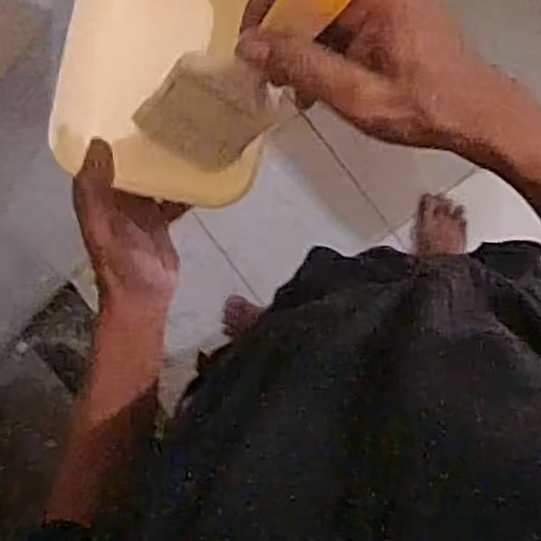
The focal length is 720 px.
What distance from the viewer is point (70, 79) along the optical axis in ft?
1.49

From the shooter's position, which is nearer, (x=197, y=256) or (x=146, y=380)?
(x=146, y=380)

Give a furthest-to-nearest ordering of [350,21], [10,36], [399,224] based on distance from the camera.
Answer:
[399,224] → [10,36] → [350,21]

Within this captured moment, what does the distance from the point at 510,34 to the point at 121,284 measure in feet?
3.72

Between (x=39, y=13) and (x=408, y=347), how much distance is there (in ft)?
1.30

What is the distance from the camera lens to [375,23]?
0.31m

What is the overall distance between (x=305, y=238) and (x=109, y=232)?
0.98 meters

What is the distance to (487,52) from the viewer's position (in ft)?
4.57

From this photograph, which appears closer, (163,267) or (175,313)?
(163,267)

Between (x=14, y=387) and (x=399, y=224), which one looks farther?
(x=399, y=224)

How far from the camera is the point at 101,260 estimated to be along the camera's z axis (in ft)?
1.52

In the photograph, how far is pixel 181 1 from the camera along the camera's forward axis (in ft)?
1.70

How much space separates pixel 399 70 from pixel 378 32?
19 mm

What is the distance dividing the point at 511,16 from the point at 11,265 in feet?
3.42

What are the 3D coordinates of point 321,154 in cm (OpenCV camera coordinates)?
(9.6, -22.0, 137.3)

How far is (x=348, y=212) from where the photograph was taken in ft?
4.60

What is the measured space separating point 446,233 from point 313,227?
0.822 ft

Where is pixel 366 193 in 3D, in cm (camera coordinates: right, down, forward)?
(18.3, -14.7, 138.1)

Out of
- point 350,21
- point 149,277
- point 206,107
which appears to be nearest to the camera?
point 350,21

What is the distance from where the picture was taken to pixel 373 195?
1379 mm

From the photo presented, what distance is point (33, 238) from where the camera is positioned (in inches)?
29.36

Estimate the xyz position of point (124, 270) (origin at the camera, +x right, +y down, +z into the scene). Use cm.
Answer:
(-9.7, 0.0, 47.4)

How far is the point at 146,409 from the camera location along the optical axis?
0.51 metres
